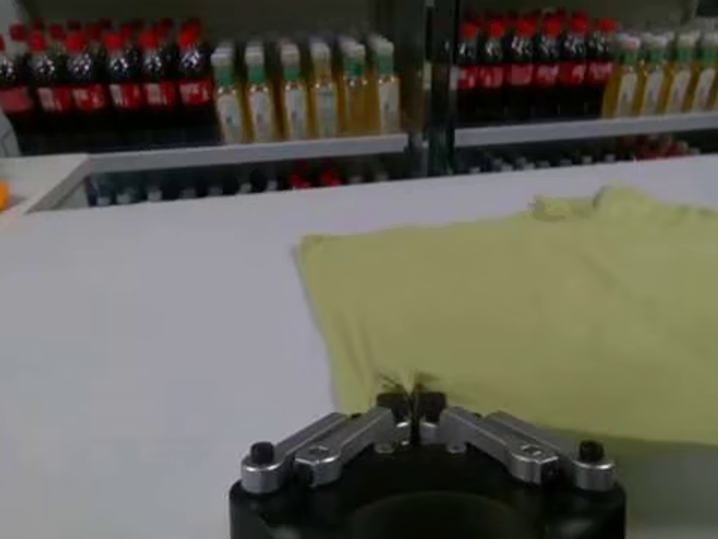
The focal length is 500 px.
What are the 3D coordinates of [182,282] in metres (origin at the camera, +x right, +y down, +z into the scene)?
(-0.171, 0.013, 0.492)

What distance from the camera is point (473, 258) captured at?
0.510m

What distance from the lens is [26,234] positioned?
0.598m

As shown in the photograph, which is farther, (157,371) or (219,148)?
(219,148)

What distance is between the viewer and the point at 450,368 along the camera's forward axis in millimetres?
365

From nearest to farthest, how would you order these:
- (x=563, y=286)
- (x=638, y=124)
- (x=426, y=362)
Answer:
1. (x=426, y=362)
2. (x=563, y=286)
3. (x=638, y=124)

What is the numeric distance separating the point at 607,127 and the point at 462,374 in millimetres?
1143

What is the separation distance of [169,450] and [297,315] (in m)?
0.157

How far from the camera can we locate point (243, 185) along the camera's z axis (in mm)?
1335

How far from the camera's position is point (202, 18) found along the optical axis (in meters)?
1.290

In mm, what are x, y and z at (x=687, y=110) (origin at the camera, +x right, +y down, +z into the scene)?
(882, -426, 1293)

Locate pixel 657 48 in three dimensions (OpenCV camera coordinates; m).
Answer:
(0.744, -0.549, 1.207)

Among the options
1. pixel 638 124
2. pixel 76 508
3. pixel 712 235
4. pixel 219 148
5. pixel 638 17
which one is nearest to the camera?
pixel 76 508

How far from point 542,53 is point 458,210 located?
0.777 metres

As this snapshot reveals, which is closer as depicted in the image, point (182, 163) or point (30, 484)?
point (30, 484)

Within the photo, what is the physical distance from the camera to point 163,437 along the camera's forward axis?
326 millimetres

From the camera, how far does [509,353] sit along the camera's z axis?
379mm

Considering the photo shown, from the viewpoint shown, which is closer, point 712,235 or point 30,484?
point 30,484

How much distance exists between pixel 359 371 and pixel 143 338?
0.187 meters

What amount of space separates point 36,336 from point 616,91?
1.342m

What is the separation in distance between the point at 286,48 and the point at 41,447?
1.010 meters

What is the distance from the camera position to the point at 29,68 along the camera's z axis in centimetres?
103.1

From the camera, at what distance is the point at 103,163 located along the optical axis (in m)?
1.098
